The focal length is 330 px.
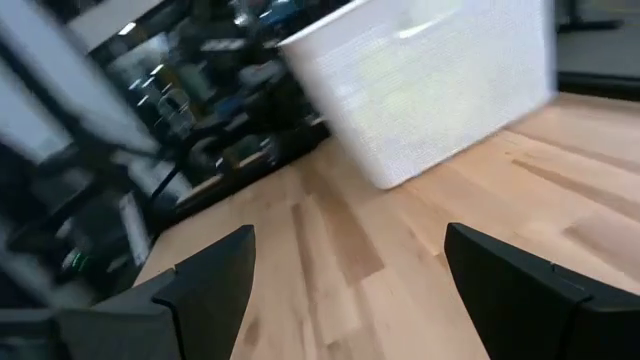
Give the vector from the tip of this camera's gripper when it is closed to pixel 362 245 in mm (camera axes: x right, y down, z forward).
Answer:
(31, 54, 260)

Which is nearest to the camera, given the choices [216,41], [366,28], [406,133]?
[366,28]

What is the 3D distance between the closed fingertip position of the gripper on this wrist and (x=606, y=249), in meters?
0.233

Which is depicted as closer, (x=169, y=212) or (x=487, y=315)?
(x=487, y=315)

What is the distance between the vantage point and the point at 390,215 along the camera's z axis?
1.282 ft

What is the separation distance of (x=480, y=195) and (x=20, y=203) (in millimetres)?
920

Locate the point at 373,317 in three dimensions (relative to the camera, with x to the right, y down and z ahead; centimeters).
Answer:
(4.2, 11.9, 28.2)

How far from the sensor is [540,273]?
7.0 centimetres

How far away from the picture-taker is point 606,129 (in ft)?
1.098

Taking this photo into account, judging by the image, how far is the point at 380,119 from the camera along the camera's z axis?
0.382 m

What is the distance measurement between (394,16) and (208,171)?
546 millimetres

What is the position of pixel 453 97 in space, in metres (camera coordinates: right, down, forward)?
(0.153, -0.101, 0.388)

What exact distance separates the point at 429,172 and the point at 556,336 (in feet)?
1.232

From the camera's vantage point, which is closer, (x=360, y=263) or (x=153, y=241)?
(x=360, y=263)

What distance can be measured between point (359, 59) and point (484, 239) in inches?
11.53

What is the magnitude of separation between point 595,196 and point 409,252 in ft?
0.544

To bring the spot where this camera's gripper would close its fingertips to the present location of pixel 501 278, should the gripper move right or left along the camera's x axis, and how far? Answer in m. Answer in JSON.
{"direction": "right", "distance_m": 0.032}

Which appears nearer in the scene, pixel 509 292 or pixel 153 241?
pixel 509 292

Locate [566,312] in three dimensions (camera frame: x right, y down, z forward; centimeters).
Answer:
(4.5, 2.5, 6.0)

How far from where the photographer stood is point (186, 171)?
2.382 feet

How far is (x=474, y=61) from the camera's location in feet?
1.222

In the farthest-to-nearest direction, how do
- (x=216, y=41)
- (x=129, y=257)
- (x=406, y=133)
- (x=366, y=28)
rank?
(x=129, y=257)
(x=216, y=41)
(x=406, y=133)
(x=366, y=28)

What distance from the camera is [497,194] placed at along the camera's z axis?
0.333 meters

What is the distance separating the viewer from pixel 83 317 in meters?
0.038

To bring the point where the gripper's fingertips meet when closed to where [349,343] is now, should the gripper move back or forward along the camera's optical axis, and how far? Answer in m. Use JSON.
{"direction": "forward", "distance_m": 0.163}

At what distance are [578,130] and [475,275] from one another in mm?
364

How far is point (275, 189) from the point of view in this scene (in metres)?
0.630
